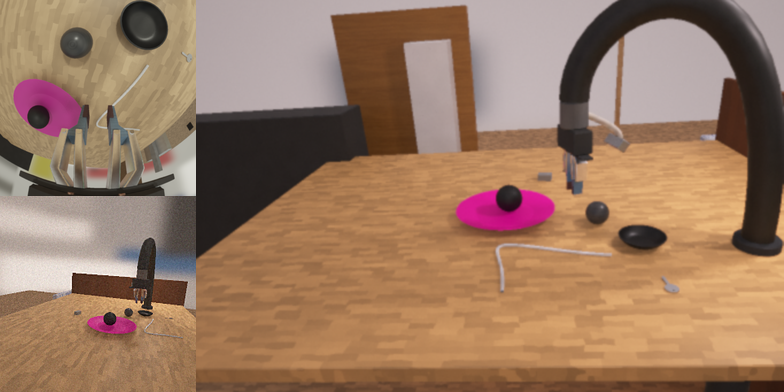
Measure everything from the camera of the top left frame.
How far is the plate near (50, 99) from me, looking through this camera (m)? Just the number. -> 0.248
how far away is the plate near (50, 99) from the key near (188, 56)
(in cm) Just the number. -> 40.4
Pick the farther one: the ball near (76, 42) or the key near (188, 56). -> key
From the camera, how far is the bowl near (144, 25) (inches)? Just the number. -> 5.3
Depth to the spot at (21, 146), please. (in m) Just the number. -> 0.585
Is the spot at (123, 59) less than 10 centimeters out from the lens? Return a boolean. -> False
